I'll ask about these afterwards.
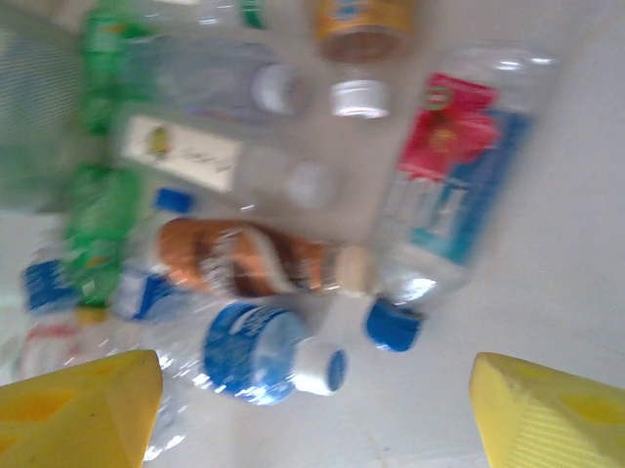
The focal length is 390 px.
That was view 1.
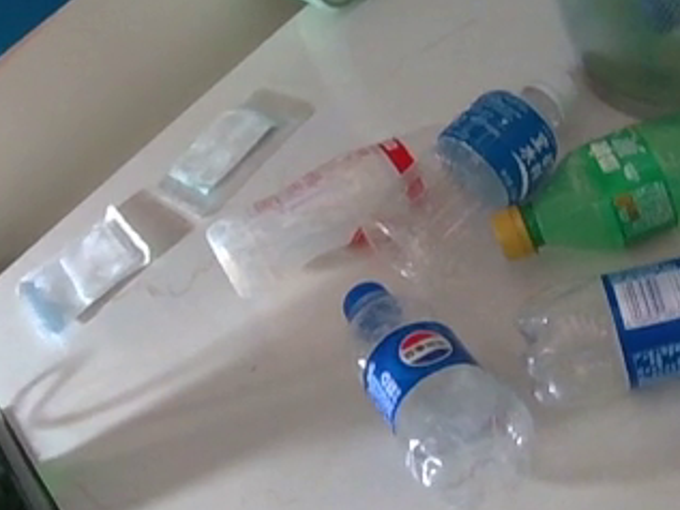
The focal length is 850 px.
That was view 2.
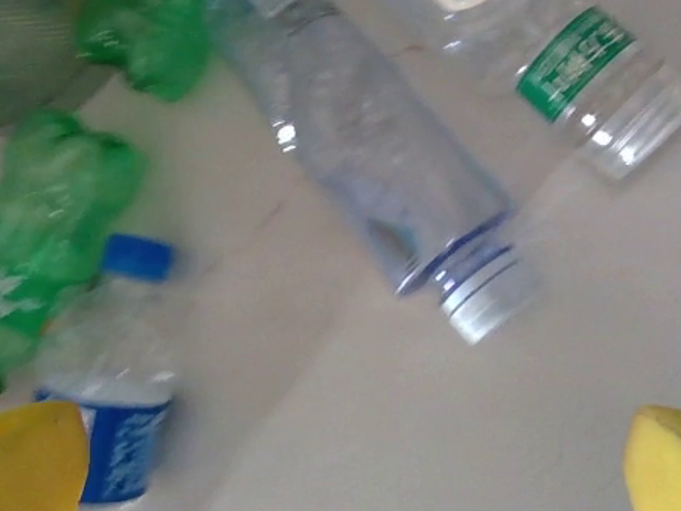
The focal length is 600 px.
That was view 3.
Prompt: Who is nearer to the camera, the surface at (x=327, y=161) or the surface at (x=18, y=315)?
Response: The surface at (x=327, y=161)

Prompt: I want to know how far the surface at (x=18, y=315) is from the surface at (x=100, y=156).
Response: About 82 millimetres

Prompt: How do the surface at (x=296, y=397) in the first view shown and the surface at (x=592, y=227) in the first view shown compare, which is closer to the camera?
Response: The surface at (x=592, y=227) in the first view shown

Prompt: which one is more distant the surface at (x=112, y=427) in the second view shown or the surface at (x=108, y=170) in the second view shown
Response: The surface at (x=108, y=170) in the second view shown

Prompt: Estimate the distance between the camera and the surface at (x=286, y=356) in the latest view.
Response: About 272 millimetres

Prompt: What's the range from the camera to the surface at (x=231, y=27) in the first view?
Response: About 282 millimetres

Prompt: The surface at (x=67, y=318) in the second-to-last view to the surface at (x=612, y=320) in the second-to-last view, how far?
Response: About 430 millimetres

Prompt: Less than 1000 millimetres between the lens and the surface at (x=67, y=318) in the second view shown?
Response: Yes

